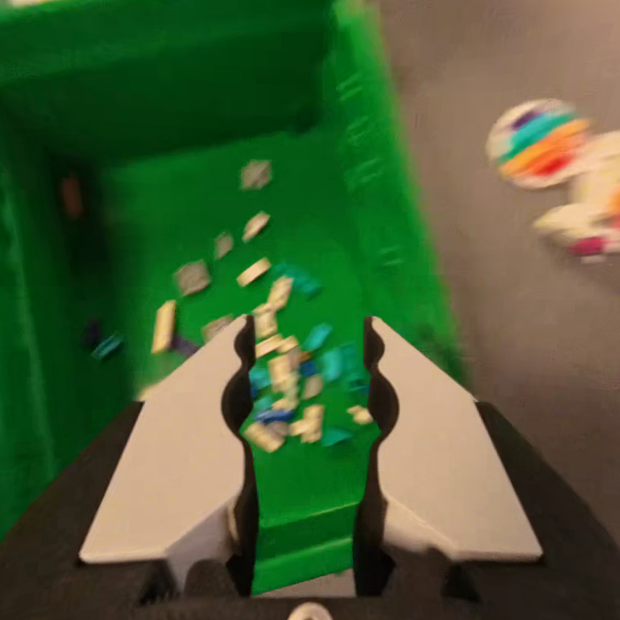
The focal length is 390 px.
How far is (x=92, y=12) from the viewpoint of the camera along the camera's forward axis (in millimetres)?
206

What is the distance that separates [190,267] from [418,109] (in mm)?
202

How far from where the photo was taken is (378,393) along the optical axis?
0.104 meters

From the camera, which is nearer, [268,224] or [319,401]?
[319,401]

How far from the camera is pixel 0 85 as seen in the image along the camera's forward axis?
0.735ft

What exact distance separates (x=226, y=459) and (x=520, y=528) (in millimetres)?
54

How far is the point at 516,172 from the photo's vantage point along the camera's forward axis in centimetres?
29.5

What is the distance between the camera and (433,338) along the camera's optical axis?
0.175 m

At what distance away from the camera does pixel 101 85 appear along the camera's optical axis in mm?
237

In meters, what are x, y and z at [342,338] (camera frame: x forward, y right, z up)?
(0.266, 0.022, -0.022)

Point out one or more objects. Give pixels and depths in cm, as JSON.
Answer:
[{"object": "grey table", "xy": [607, 424], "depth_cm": 25.7}]

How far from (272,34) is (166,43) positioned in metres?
0.055

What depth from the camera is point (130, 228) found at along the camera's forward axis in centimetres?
28.1

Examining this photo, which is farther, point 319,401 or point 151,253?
point 151,253

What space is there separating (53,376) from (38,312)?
0.036 meters

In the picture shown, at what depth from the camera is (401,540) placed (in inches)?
2.56

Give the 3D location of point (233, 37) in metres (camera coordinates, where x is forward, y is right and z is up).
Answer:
(0.230, -0.040, 0.140)
